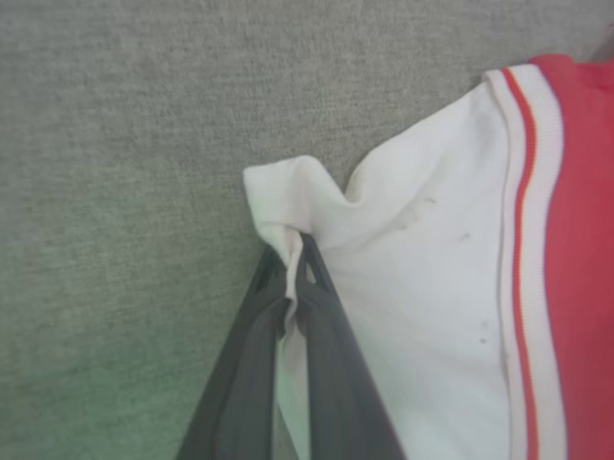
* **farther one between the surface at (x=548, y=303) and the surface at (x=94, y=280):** the surface at (x=548, y=303)
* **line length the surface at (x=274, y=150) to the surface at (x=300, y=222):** 2.2 centimeters
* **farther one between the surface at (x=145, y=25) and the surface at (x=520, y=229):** the surface at (x=520, y=229)
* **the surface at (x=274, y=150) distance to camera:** 9.1 centimeters
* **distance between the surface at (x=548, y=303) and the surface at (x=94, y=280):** 14.9 centimeters
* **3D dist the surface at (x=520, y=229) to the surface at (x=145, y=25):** 13.4 centimeters
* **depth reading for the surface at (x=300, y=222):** 9.1 centimeters
